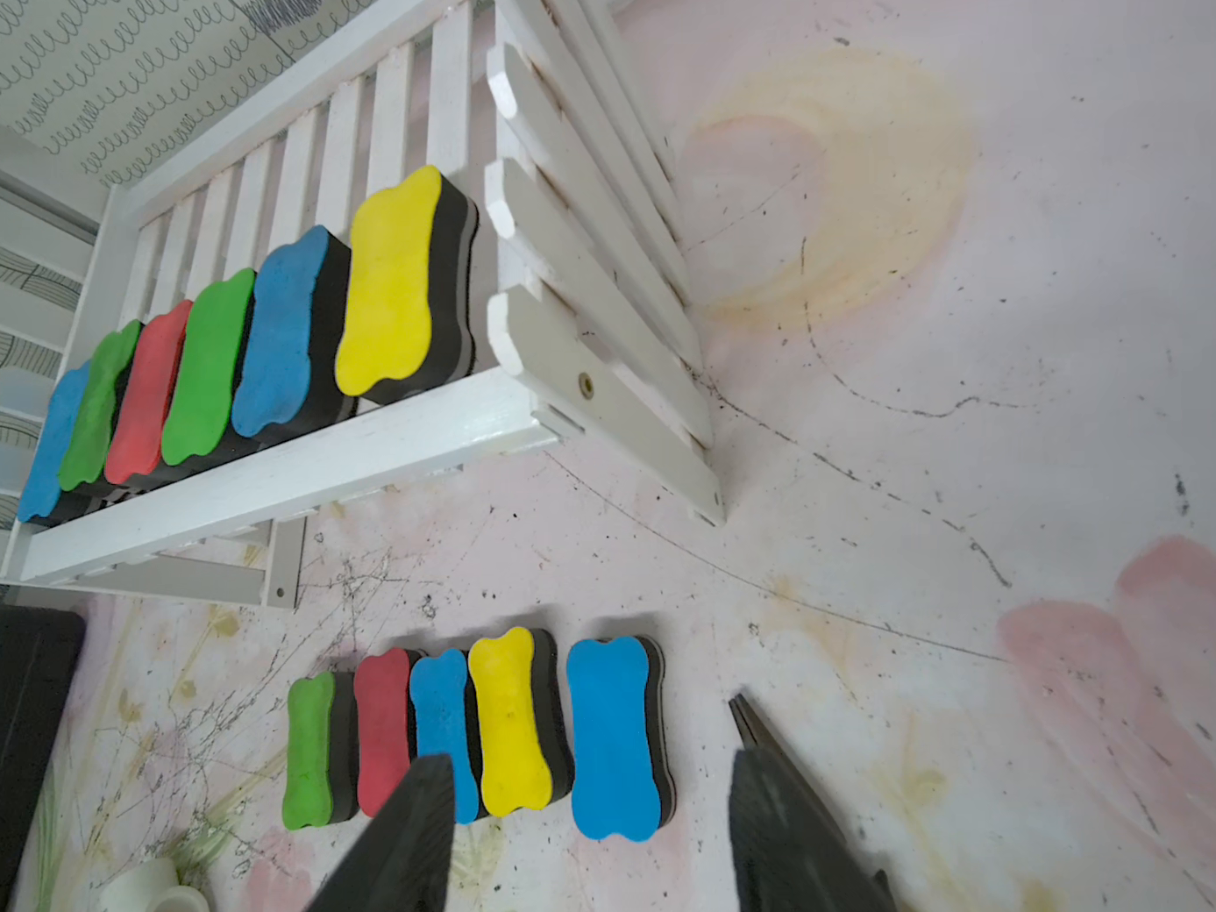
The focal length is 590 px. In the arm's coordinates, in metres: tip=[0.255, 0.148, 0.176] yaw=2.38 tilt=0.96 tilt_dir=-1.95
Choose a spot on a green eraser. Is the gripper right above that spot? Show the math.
Green eraser: pixel (322, 762)
Spot straight below the gripper: (787, 744)
Gap right in the picture ≈ -0.235 m
Gap up in the picture ≈ -0.014 m
Picture right, in the arm's axes = (cos(yaw), sin(yaw)) = (cos(2.38), sin(2.38)) = (-0.724, 0.690)
Picture up, in the arm's axes = (-sin(yaw), cos(yaw)) = (-0.690, -0.724)
Move = gap right × picture right + gap up × picture up = -0.235 × (-0.724, 0.690) + (-0.014) × (-0.690, -0.724) = (0.180, -0.152) m
Goal = tip + move = (0.255, 0.148) + (0.180, -0.152) = (0.435, -0.004) m
Distance to move = √(0.180² + (-0.152)²) = 0.236 m
Lined up (within 0.02 m)? 0.236 ≥ 0.02, so no
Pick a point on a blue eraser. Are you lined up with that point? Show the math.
Blue eraser: pixel (625, 792)
Spot straight below the gripper: (787, 744)
Gap right in the picture ≈ -0.060 m
Gap up in the picture ≈ -0.017 m
Picture right, in the arm's axes = (cos(yaw), sin(yaw)) = (cos(2.38), sin(2.38)) = (-0.724, 0.690)
Picture up, in the arm's axes = (-sin(yaw), cos(yaw)) = (-0.690, -0.724)
Move = gap right × picture right + gap up × picture up = -0.060 × (-0.724, 0.690) + (-0.017) × (-0.690, -0.724) = (0.055, -0.029) m
Goal = tip + move = (0.255, 0.148) + (0.055, -0.029) = (0.310, 0.119) m
Distance to move = √(0.055² + (-0.029)²) = 0.062 m
Lined up (within 0.02 m)? 0.062 ≥ 0.02, so no
